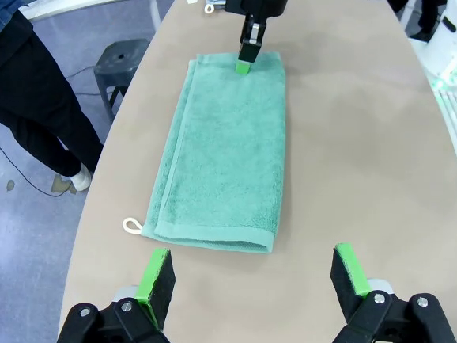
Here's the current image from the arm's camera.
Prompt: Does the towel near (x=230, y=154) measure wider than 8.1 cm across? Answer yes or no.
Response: yes

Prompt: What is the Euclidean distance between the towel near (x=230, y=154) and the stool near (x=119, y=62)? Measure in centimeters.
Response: 113 cm

